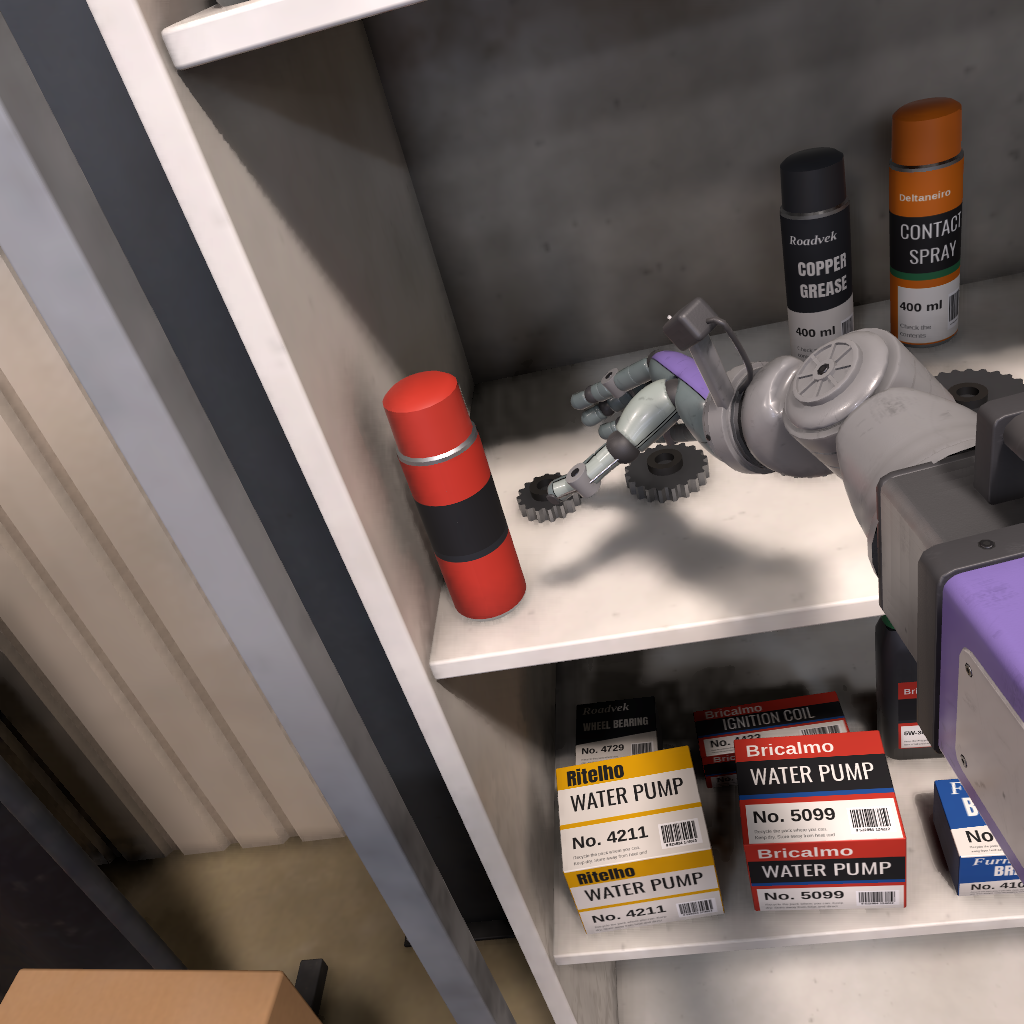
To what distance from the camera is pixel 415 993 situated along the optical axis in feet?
4.76

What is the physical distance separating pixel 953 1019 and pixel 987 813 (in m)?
1.14

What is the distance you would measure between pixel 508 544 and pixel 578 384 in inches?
14.11

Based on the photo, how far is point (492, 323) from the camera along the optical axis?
104.8 centimetres

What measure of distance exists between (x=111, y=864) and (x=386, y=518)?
150.6cm

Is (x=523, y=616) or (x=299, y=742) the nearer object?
(x=299, y=742)

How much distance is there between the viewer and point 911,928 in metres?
0.91

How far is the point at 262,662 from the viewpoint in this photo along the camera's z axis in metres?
0.63

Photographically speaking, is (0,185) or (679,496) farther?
(679,496)

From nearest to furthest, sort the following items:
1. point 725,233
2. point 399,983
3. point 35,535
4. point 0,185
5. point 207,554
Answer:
point 0,185 < point 207,554 < point 725,233 < point 35,535 < point 399,983

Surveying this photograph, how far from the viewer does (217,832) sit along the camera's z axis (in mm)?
1754

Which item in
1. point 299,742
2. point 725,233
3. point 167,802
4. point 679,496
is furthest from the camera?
point 167,802

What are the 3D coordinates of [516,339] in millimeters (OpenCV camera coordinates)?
(5, -200, 1059)

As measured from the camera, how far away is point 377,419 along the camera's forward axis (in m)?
0.70

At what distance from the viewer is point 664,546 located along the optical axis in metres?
0.76

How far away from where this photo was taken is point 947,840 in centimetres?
92.7

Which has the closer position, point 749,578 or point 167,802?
point 749,578

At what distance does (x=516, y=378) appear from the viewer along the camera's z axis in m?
1.08

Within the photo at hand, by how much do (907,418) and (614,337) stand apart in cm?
67.7

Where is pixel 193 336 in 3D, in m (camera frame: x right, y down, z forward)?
(-0.315, -0.174, 0.904)

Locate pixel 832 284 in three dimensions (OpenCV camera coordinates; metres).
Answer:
(0.306, -0.218, 0.873)

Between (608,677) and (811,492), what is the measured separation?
573 mm

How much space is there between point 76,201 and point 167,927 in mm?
1567
